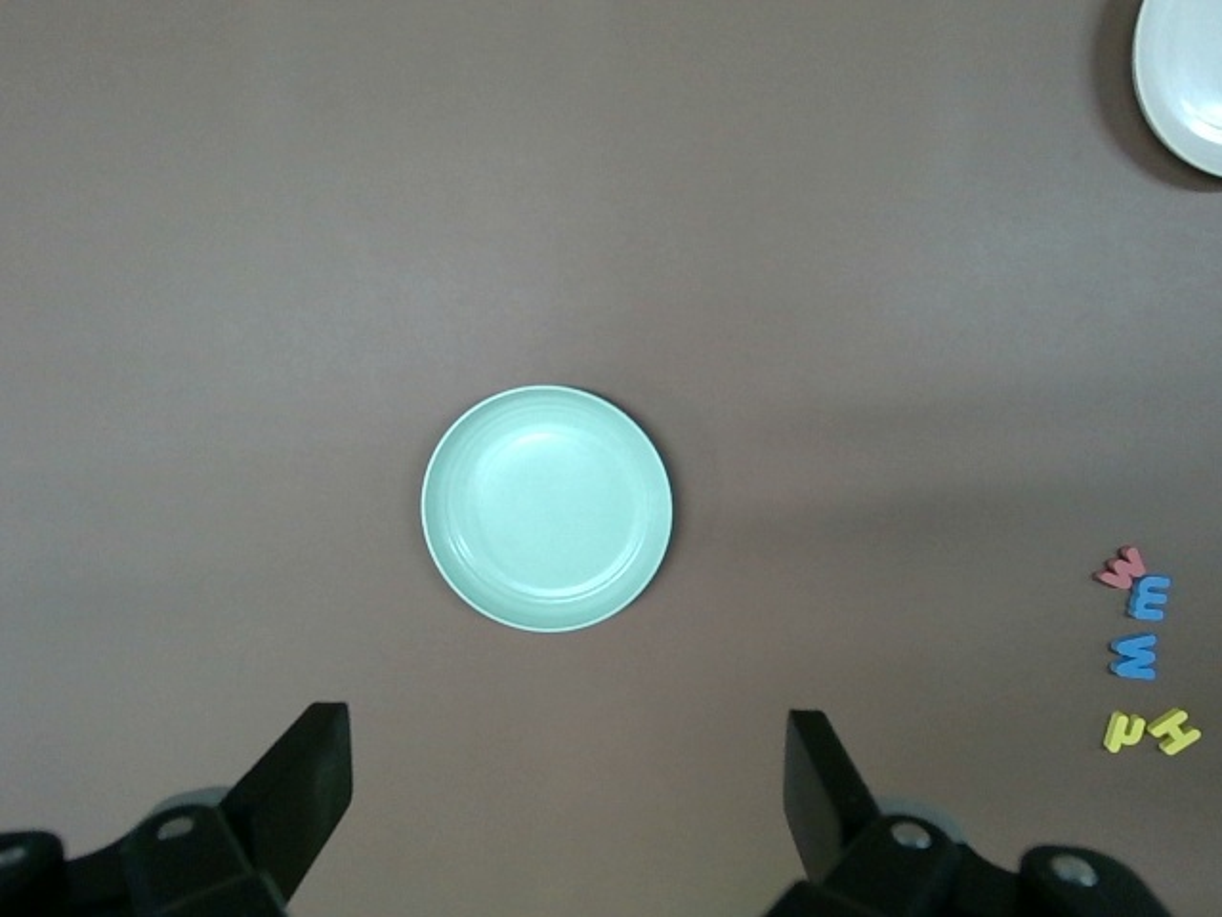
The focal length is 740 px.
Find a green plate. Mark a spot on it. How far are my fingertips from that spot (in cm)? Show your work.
Where the fingertips would meet: pixel (570, 746), depth ~ 16.4 cm
Green plate: pixel (545, 501), depth ~ 60.7 cm
Ahead = object depth - fingertip depth = 60.7 - 16.4 = 44.3 cm
Right of the fingertips ~ -4.8 cm
Down from the fingertips ~ -3.4 cm
Total distance = sqrt(ahead**2 + right**2 + down**2) = sqrt(44.3**2 + (-4.8)**2 + (-3.4)**2) = 44.7 cm
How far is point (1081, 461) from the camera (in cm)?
59.4
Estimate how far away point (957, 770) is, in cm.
63.6
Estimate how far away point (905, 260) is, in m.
0.576
